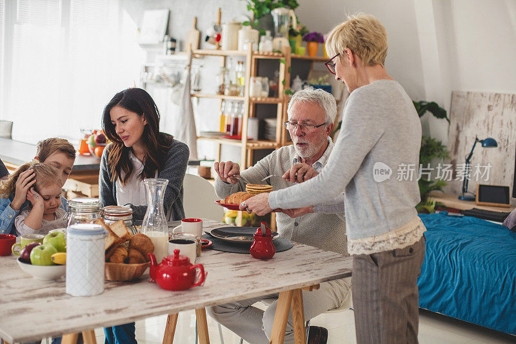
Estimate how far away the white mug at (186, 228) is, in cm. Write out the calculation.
Edges: (174, 228), (202, 233)
Real size: about 10.8 cm
Size in pixels = sqrt((202 - 174)^2 + (233 - 228)^2) = 28 px
Focal length: about 540 px
Depth = focal length * real size / size in pixels = 540 * 10.8 / 28 = 208.3 cm
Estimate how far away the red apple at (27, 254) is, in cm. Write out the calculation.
Edges: (35, 242), (24, 262)
Real size: about 6.8 cm
Size in pixels = sqrt((35 - 24)^2 + (262 - 242)^2) = 23 px
Depth = focal length * real size / size in pixels = 540 * 6.8 / 23 = 159.7 cm
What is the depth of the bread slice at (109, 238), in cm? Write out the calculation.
Edges: (100, 218), (112, 248)
Real size: about 9.8 cm
Size in pixels = sqrt((112 - 100)^2 + (248 - 218)^2) = 32 px
Depth = focal length * real size / size in pixels = 540 * 9.8 / 32 = 165.4 cm
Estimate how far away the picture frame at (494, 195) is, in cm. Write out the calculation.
Edges: (475, 194), (509, 197)
Real size: about 34.0 cm
Size in pixels = sqrt((509 - 475)^2 + (197 - 194)^2) = 34 px
Depth = focal length * real size / size in pixels = 540 * 34.0 / 34 = 540.0 cm
